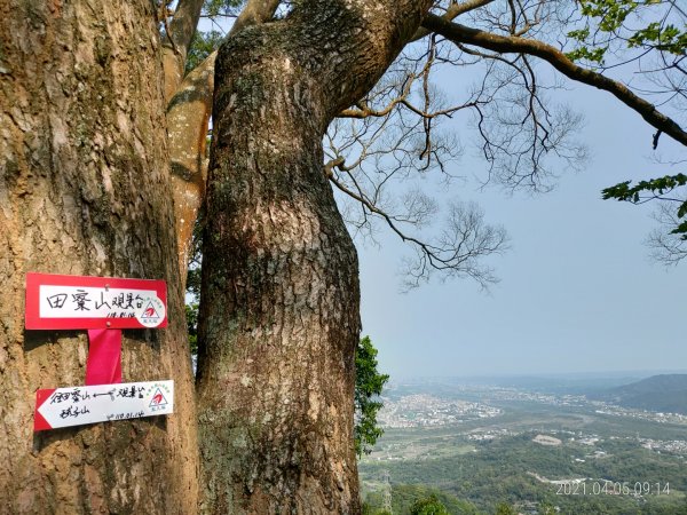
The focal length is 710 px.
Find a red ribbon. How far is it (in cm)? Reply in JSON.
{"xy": [103, 357], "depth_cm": 128.6}
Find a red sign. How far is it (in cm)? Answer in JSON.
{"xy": [94, 302], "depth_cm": 127.9}
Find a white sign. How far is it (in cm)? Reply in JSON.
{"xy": [102, 403], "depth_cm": 126.1}
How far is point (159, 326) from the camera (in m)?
1.396
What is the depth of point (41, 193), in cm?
125.6
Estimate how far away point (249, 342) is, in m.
1.569
